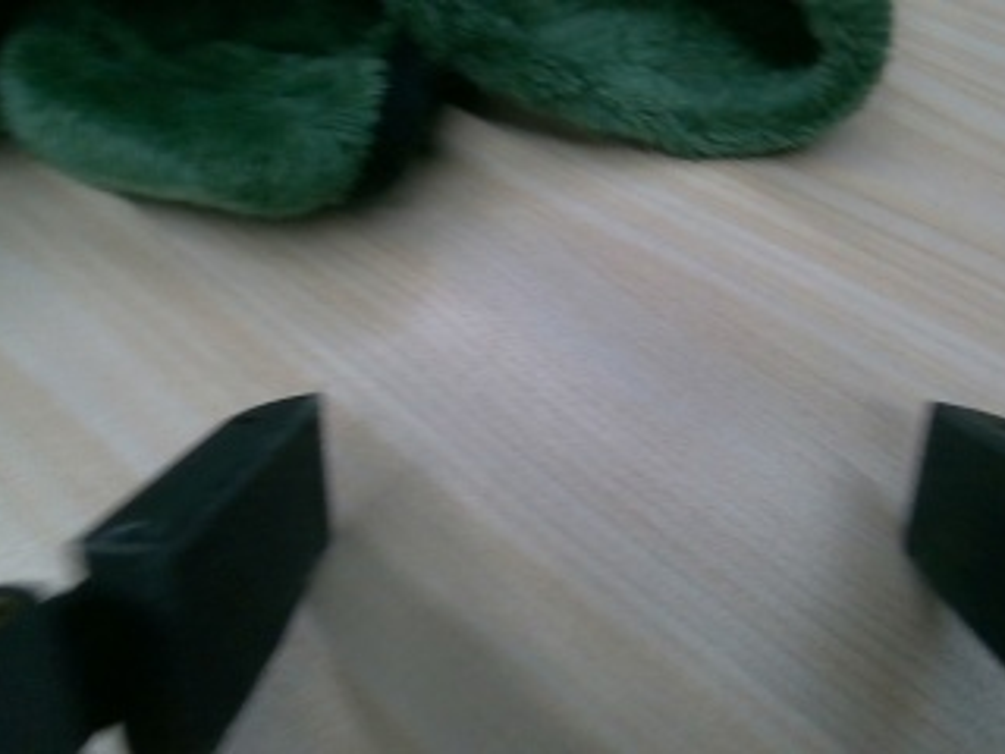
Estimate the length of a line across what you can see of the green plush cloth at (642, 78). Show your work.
Real size ≈ 8.0 cm
Endpoints: (466, 78), (877, 78)
Size in the image = 877 - 466 = 411 px
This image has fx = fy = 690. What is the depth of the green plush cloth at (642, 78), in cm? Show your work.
Depth = focal length * real size / size in the image = 690 * 8.0 / 411 = 13.4 cm
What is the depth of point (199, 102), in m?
0.126
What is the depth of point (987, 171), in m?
0.136
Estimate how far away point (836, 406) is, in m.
0.112
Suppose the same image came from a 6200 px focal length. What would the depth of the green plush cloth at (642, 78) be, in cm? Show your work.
Depth = focal length * real size / size in the image = 6200 * 8.0 / 411 = 120.7 cm
